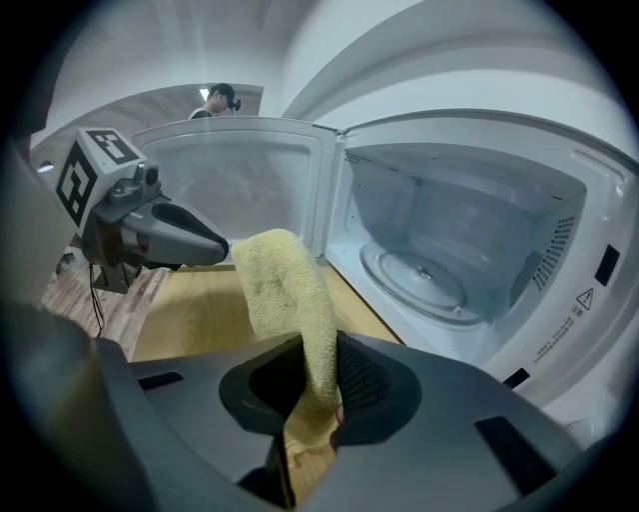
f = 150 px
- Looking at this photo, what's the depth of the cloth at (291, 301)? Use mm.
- 109 millimetres.
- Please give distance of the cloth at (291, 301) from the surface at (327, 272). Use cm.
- Around 18.9 centimetres.
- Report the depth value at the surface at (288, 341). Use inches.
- Maybe 3.4 inches.
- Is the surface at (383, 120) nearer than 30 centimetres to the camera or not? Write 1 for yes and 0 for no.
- 1
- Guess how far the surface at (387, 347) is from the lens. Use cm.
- Around 7.1 centimetres.
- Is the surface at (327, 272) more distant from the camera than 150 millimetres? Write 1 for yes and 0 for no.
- 1
